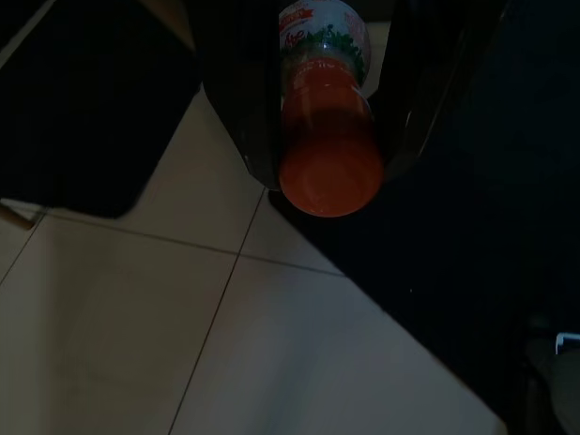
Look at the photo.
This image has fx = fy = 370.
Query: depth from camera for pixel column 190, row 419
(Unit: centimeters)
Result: 50.9 centimetres
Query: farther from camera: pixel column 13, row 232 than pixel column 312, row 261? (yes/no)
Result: yes
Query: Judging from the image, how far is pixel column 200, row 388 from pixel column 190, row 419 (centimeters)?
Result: 4.2 centimetres
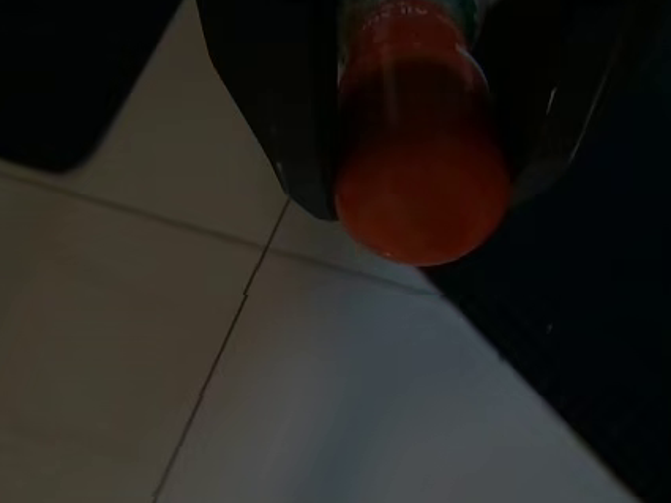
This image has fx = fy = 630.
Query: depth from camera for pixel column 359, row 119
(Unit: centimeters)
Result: 8.4 centimetres
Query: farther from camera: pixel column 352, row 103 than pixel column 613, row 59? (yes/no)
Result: yes
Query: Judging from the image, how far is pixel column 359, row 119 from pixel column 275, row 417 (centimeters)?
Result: 48.8 centimetres
